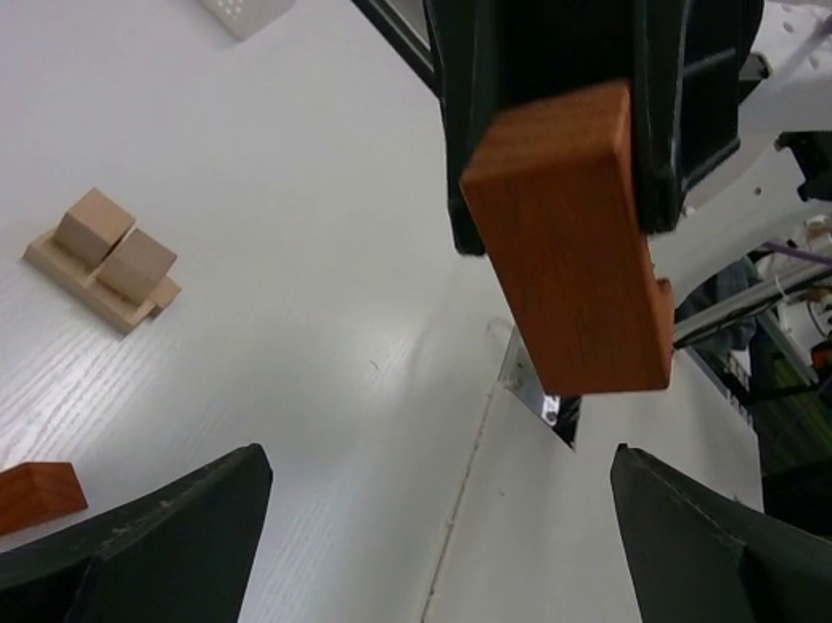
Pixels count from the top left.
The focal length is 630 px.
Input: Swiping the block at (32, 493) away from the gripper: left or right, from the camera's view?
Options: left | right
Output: left
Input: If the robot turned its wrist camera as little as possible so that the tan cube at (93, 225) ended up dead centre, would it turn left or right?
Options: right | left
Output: left
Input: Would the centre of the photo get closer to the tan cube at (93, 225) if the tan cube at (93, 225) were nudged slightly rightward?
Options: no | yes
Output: yes
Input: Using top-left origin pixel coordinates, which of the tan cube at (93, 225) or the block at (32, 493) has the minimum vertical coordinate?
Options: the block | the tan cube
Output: the tan cube
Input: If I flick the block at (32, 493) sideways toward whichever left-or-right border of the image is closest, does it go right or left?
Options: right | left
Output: left
